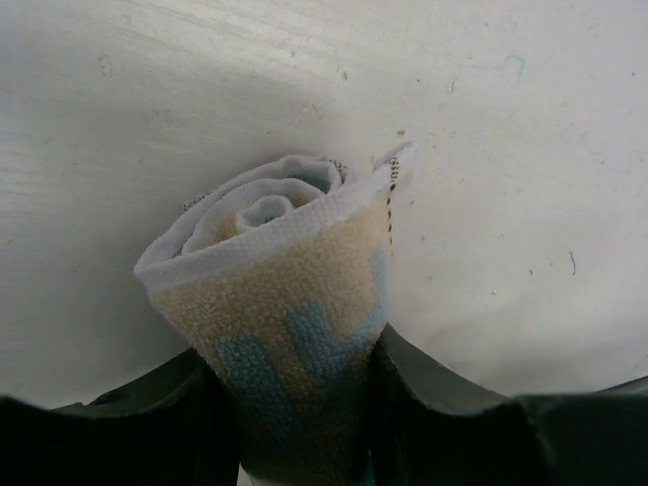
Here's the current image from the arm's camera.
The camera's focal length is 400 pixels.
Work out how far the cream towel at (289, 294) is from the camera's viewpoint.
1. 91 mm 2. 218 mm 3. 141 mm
1. 91 mm

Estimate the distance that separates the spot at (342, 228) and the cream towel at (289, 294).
20 mm

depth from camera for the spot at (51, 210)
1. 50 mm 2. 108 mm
2. 108 mm

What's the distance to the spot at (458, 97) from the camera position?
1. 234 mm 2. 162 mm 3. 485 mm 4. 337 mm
2. 162 mm

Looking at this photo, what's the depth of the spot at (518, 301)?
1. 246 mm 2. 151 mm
1. 246 mm

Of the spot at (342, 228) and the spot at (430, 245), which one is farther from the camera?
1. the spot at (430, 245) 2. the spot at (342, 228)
1. the spot at (430, 245)

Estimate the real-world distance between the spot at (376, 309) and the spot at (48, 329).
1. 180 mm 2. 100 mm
2. 100 mm

